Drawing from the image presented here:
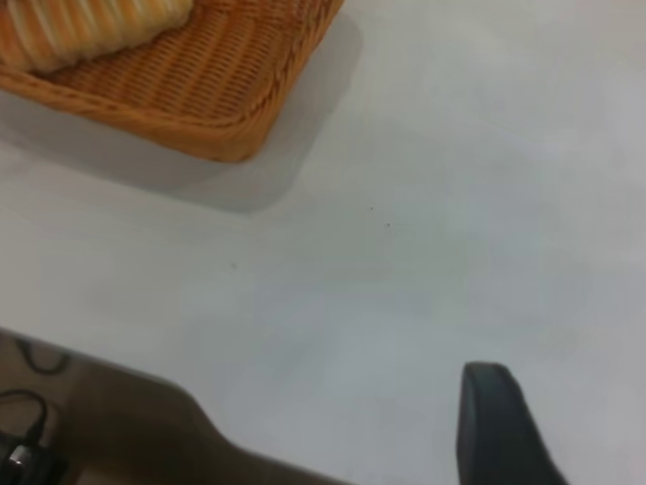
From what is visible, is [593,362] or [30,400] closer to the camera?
[593,362]

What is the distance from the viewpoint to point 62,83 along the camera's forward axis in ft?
1.599

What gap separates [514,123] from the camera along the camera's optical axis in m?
0.504

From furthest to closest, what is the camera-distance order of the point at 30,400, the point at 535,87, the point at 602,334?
the point at 30,400 > the point at 535,87 > the point at 602,334

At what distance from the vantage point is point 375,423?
0.408 meters

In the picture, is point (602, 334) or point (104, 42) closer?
point (602, 334)

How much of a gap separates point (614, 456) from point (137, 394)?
3.308 ft

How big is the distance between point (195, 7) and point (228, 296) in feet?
0.769

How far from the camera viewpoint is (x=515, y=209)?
0.472 m

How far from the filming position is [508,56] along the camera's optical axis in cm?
53.1

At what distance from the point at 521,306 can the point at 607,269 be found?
6.6 cm

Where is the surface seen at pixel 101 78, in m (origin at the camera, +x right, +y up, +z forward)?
(-0.160, 0.119, 0.489)

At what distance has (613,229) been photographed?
0.466 m

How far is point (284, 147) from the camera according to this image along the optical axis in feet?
1.619

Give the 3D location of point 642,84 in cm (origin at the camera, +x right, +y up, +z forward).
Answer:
(24.2, 12.0, 51.8)

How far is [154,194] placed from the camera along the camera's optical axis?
47.5 centimetres

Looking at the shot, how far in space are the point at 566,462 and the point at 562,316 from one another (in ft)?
0.297

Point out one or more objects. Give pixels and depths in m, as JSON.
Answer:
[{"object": "bread", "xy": [92, 14], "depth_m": 0.464}, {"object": "basket", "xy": [220, 127], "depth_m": 0.387}]
